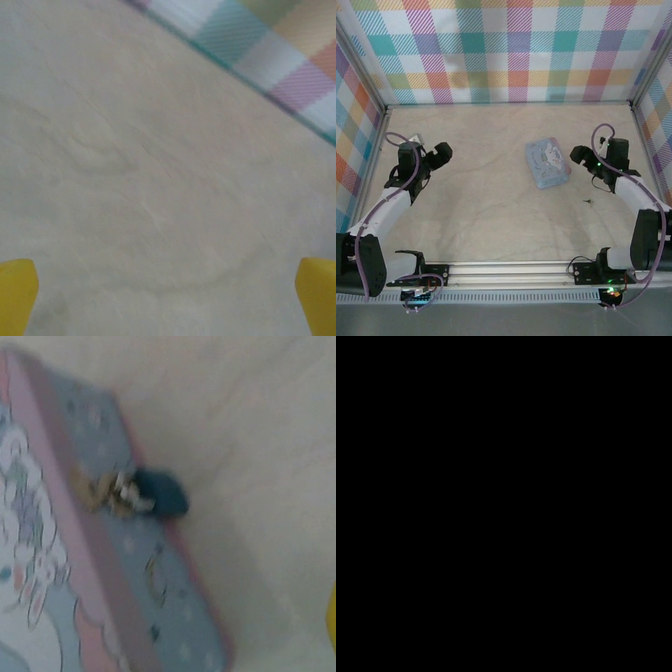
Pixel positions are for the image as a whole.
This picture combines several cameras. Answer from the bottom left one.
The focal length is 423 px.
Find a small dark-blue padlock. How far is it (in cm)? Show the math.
Location: (157, 493)
Edge pixels: (152, 468), (173, 518)
Span in pixels = √((173 − 152)² + (518 − 468)²) = 54 px
Real span ≈ 2.7 cm
Depth = focal length × real span / span in pixels = 423 × 2.7 / 54 = 21.2 cm
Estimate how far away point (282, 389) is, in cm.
19.5
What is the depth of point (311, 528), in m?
0.177
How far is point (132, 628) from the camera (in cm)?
14.7
